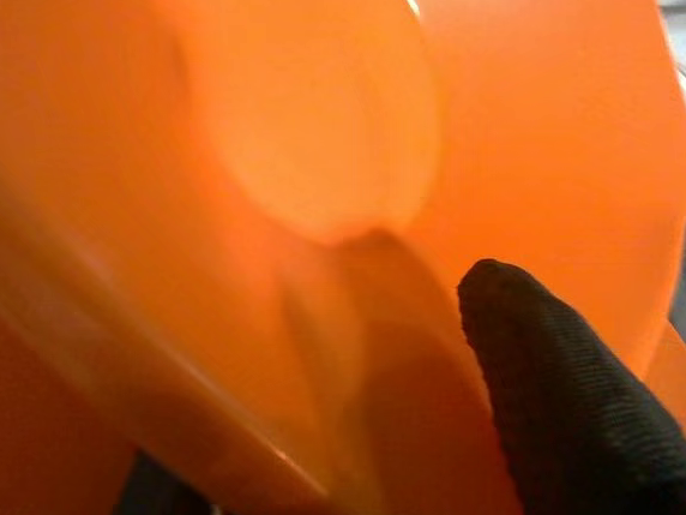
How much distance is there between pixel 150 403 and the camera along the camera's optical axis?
0.205 feet

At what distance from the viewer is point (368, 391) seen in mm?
74

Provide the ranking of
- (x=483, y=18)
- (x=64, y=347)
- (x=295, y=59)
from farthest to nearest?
(x=483, y=18), (x=295, y=59), (x=64, y=347)

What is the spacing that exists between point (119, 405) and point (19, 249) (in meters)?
0.023

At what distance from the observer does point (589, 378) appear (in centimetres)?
6.2

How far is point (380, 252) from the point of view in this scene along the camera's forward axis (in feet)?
0.411

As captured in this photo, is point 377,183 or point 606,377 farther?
point 377,183

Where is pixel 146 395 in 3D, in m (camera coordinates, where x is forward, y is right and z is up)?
(0.062, -0.025, -0.018)

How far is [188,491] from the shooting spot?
2.41 inches

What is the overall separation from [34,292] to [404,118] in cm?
11.6

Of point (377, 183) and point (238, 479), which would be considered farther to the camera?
point (377, 183)

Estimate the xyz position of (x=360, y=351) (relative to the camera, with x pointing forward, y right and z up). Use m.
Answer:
(0.082, 0.003, -0.016)

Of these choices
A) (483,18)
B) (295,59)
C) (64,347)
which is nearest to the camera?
(64,347)

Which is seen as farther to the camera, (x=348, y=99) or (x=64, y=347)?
(x=348, y=99)

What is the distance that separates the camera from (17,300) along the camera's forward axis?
6.1 centimetres

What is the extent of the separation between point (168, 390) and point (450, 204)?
108 mm

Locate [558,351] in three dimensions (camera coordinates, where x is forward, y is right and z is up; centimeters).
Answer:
(6.7, 3.0, -1.3)

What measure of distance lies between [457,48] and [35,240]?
0.472 ft

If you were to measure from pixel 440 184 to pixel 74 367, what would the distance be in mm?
118

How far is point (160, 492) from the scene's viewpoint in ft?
0.198

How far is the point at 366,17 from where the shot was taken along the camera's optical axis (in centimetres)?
14.2

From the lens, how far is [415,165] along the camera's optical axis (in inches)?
5.89

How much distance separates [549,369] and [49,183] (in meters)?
0.079
